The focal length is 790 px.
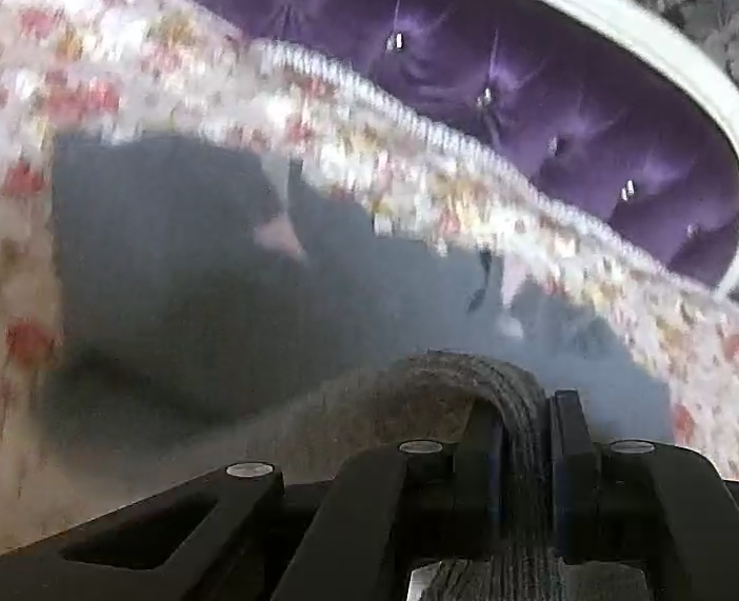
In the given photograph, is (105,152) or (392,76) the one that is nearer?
(105,152)

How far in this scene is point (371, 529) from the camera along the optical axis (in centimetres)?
8.3

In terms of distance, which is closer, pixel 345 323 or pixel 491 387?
pixel 491 387

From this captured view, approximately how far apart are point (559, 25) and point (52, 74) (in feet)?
1.37

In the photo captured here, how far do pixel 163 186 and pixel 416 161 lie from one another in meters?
0.24

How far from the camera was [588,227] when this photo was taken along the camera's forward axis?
0.70 m

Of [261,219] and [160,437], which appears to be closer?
[160,437]

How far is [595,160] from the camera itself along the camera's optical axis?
0.69 metres

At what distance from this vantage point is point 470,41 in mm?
626

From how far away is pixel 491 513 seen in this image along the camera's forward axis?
98 millimetres

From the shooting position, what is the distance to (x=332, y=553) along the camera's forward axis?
0.08m

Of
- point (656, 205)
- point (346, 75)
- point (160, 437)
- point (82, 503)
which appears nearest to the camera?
point (82, 503)

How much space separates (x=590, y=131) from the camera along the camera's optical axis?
0.68 metres

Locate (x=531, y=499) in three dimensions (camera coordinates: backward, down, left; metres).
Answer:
(-0.116, 0.031, -0.024)

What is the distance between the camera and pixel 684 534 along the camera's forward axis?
0.249 feet

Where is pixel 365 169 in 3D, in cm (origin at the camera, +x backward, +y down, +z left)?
(-55.2, -9.1, 0.4)

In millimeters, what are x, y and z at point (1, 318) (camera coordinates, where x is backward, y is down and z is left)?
(-311, 10, 158)

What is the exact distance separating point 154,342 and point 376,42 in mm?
373

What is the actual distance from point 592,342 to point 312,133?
0.817 ft

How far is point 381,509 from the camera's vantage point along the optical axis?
8.8cm

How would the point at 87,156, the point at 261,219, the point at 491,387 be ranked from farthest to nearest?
the point at 261,219, the point at 87,156, the point at 491,387

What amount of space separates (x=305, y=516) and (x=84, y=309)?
0.27m

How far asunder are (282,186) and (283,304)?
0.10 meters
